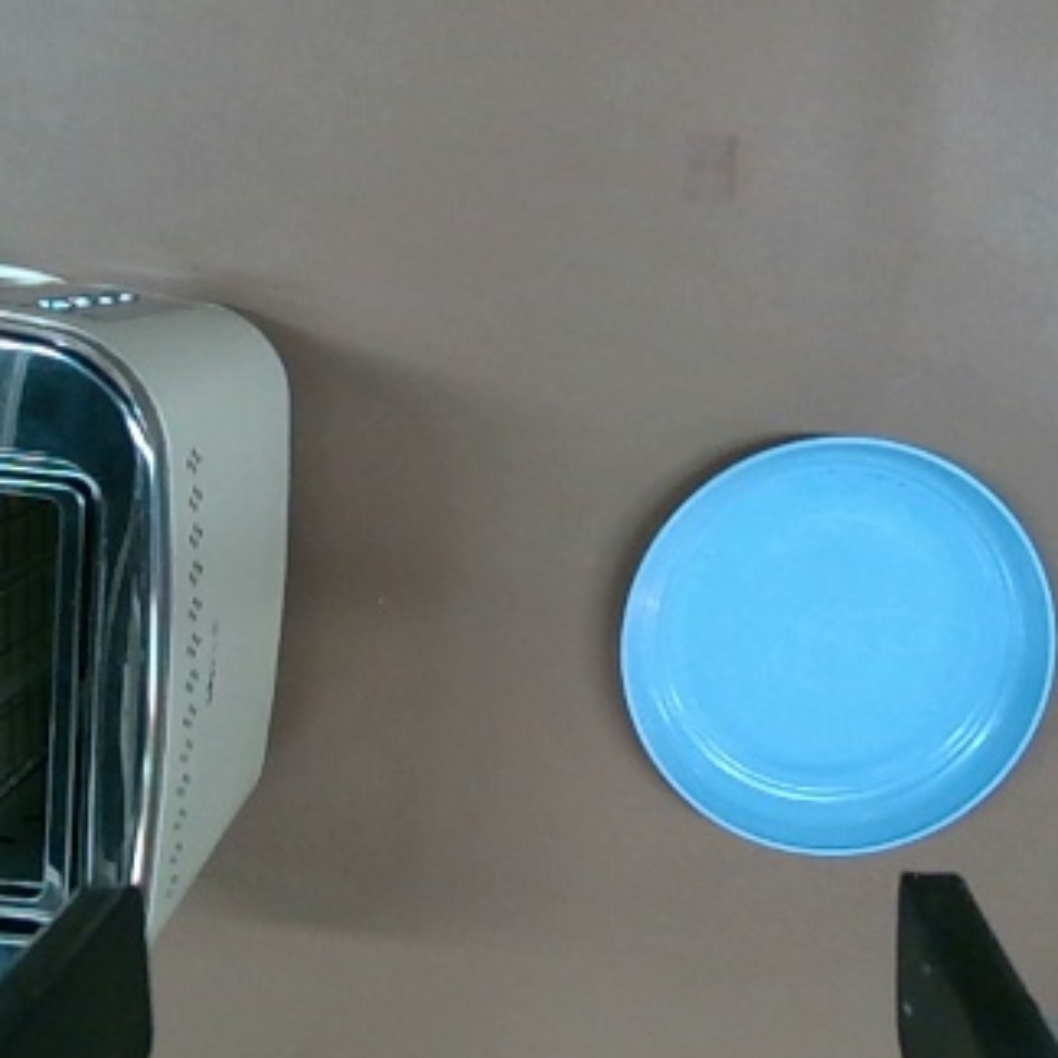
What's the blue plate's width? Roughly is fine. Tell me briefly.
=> Somewhere near 0.20 m.
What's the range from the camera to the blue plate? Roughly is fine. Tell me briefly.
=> 0.59 m.
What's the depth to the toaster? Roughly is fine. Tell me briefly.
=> Looks like 0.40 m.
